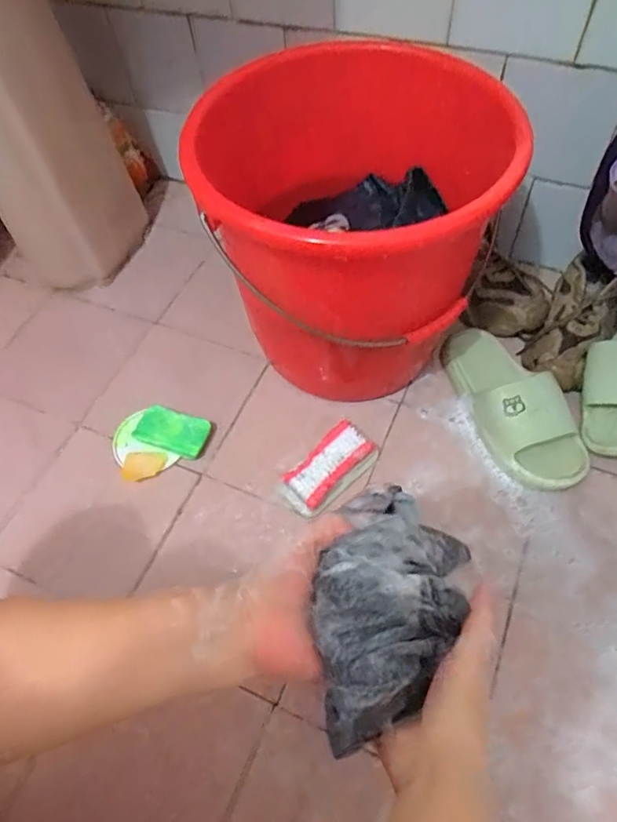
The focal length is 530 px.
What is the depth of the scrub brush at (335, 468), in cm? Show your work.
Opposite edges: (292, 506), (364, 435)
Physical span parallel to the image plane: about 13.0 cm
Span in the image = sqrt((364 - 292)^2 + (506 - 435)^2) = 101 px
Depth = focal length * physical span / span in the image = 530 * 13.0 / 101 = 68.2 cm
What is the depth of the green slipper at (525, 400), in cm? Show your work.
Opposite edges: (470, 328), (557, 490)
Physical span parallel to the image plane: about 24.4 cm
Span in the image = sqrt((557 - 470)^2 + (490 - 328)^2) = 184 px
Depth = focal length * physical span / span in the image = 530 * 24.4 / 184 = 70.3 cm
